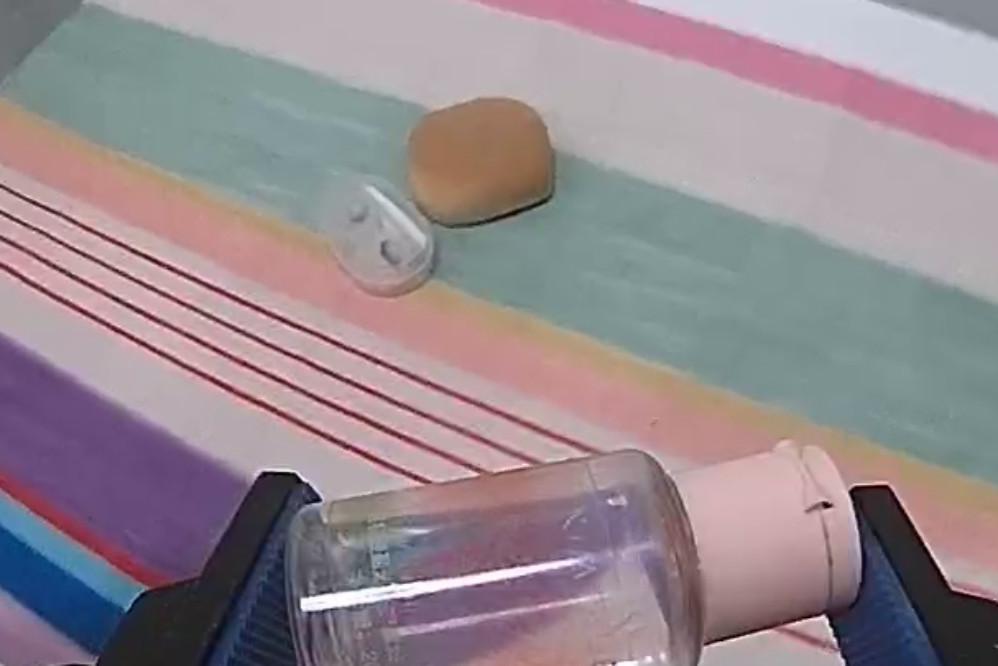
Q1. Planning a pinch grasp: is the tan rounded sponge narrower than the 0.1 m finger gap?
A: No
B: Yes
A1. B

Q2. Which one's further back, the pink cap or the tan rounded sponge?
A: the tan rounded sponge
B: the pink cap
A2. A

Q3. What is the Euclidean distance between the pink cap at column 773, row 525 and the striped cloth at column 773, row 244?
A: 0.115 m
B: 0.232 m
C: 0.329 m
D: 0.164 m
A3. C

